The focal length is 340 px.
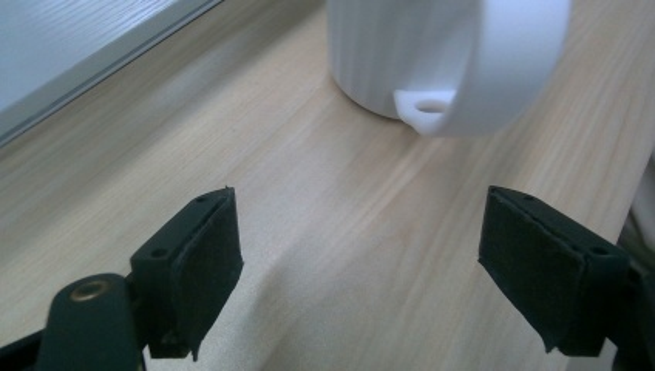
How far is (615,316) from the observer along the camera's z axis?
64 mm

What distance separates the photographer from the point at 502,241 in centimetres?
8.6

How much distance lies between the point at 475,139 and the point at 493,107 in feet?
0.213

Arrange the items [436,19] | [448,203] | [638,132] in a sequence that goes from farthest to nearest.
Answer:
[638,132] > [448,203] > [436,19]

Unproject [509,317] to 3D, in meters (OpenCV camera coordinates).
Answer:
(0.068, 0.050, 0.124)

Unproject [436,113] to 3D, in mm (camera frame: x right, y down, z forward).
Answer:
(42, -27, 128)

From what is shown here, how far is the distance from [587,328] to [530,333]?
0.067 meters

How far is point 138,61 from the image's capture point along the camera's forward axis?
0.585ft

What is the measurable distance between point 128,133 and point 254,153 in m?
0.061

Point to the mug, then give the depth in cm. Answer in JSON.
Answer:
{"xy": [394, 53], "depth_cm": 12.9}

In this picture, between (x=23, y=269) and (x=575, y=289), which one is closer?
(x=575, y=289)

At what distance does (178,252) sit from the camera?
0.217 feet

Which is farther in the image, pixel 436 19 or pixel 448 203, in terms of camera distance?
pixel 448 203

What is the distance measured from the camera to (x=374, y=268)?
0.430ft

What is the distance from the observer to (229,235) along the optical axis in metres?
0.088

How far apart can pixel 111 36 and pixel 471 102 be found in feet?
0.561

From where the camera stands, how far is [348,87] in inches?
6.29

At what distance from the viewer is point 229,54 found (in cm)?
18.2
